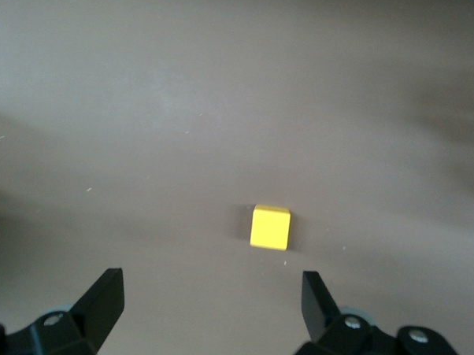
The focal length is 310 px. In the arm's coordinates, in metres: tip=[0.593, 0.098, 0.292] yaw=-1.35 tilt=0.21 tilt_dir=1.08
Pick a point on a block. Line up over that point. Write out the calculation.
Block: pixel (270, 227)
Going straight down, the gripper lands at: (255, 214)
Error right in the image ≈ 0.020 m
Error up in the image ≈ -0.018 m
Image right, in the arm's axes = (cos(yaw), sin(yaw)) = (cos(-1.35), sin(-1.35)) = (0.219, -0.976)
Image up, in the arm's axes = (-sin(yaw), cos(yaw)) = (0.976, 0.219)
Move = error right · image right + error up · image up = 0.020 · (0.219, -0.976) + (-0.018) · (0.976, 0.219) = (-0.013, -0.023) m
Target = tip + move = (0.593, 0.098) + (-0.013, -0.023) = (0.580, 0.075) m
Length of the move = √((-0.013)² + (-0.023)²) = 0.026 m
Already lined up (within 0.02 m)? 0.026 ≥ 0.02, so no
